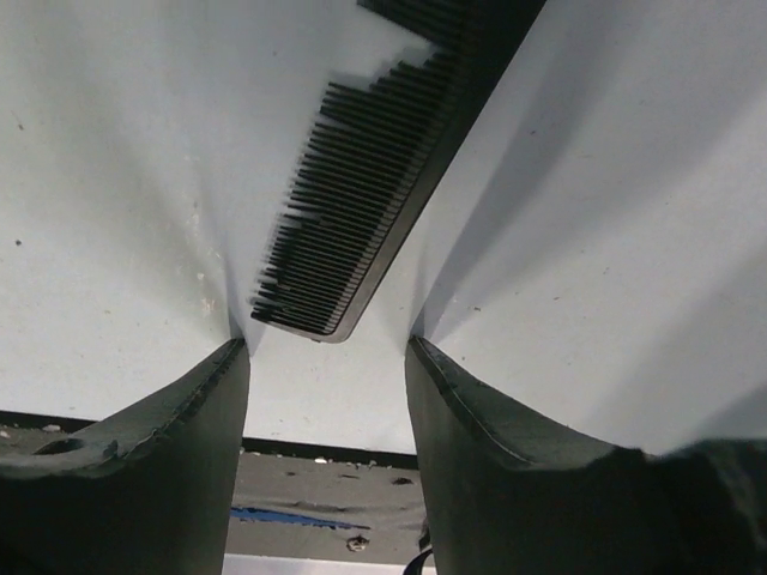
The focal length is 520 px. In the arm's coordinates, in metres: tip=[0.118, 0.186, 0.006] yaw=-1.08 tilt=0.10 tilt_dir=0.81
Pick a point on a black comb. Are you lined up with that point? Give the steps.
Black comb: at (390, 131)
Going straight down, the gripper lands at: (327, 349)
Error right in the image ≈ 0.013 m
Error up in the image ≈ 0.070 m
Image right, in the arm's axes = (cos(yaw), sin(yaw)) = (cos(-1.08), sin(-1.08)) = (0.471, -0.882)
Image up, in the arm's axes = (-sin(yaw), cos(yaw)) = (0.882, 0.471)
Move = error right × image right + error up × image up = 0.013 × (0.471, -0.882) + 0.070 × (0.882, 0.471) = (0.068, 0.022) m
Target = tip + move = (0.118, 0.186) + (0.068, 0.022) = (0.186, 0.208) m
Distance to move = √(0.068² + 0.022²) = 0.071 m
Lined up (within 0.02 m)? 0.071 ≥ 0.02, so no
